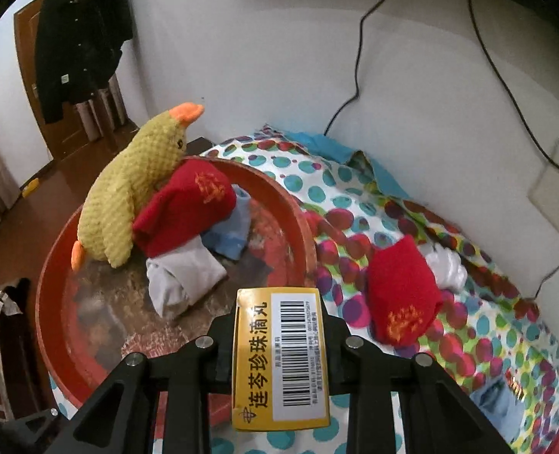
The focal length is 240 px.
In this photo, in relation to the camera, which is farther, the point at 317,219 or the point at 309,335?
the point at 317,219

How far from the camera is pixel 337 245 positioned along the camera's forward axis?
0.239 metres

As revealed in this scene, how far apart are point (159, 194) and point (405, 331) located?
8.64 inches

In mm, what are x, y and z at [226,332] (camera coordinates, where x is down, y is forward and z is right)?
(38, 79, -19)

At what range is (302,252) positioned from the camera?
20.4 cm

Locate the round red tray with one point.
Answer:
[49, 310]

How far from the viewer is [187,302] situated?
19.1 centimetres

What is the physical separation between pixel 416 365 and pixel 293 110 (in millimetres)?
414

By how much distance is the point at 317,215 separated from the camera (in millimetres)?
262

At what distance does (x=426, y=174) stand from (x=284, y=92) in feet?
0.898

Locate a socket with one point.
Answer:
(558, 203)

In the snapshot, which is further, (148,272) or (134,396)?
(148,272)

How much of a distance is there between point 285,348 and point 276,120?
0.443 meters

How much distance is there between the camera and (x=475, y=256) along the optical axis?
21.2 cm

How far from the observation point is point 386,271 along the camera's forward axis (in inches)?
7.14

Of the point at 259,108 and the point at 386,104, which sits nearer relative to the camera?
the point at 386,104

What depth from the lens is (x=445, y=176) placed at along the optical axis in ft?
0.780

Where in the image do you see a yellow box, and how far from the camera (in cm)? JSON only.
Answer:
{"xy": [281, 358], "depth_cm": 6.5}

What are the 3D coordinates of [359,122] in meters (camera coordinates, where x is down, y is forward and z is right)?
(-0.150, 0.300, 0.114)

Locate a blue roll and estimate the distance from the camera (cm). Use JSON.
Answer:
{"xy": [226, 232], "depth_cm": 22.6}

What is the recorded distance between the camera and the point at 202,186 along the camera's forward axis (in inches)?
7.12
